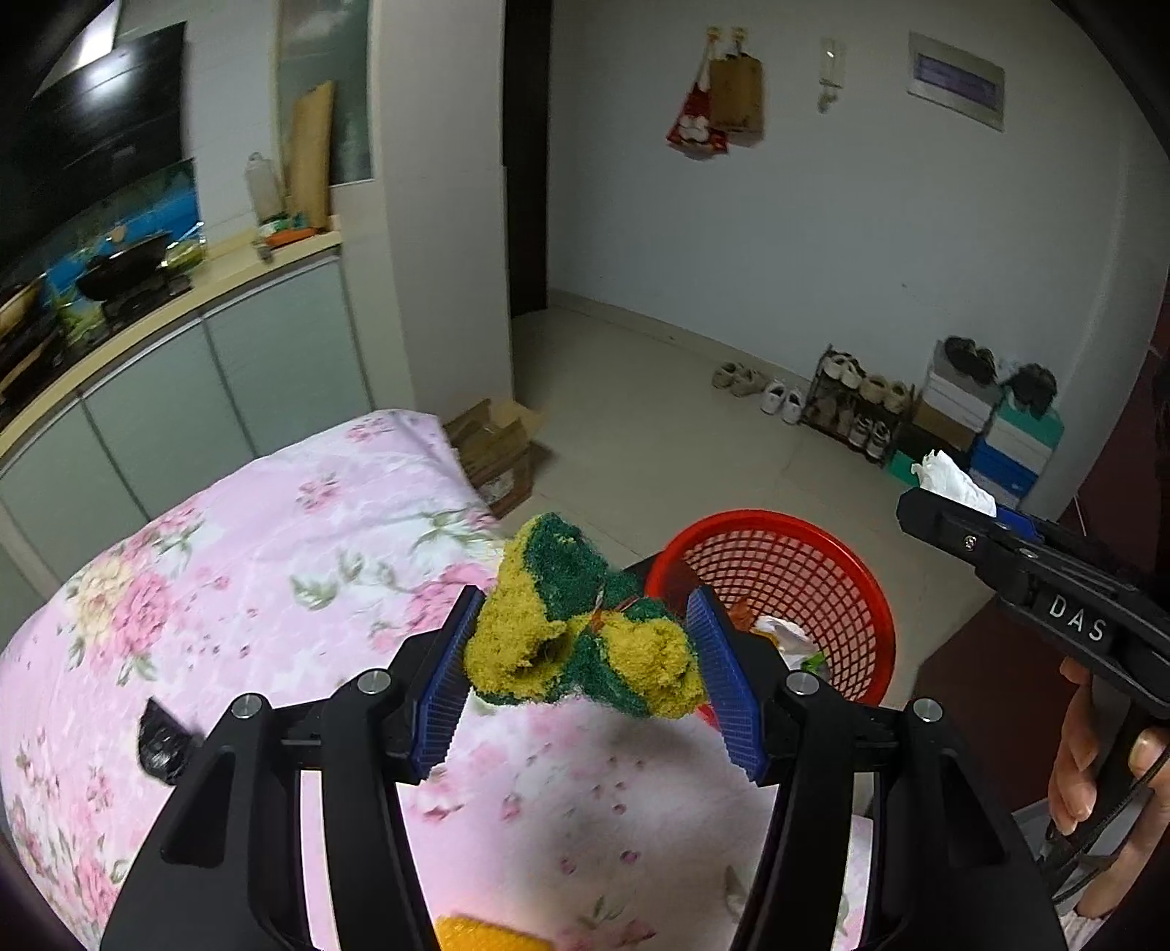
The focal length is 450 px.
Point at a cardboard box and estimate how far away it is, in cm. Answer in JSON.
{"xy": [489, 437], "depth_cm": 112.0}
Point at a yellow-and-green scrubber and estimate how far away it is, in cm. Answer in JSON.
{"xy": [534, 648], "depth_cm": 8.7}
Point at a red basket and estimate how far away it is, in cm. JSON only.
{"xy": [777, 562], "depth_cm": 38.6}
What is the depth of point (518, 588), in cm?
9.5
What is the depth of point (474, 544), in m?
0.314
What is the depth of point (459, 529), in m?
0.322
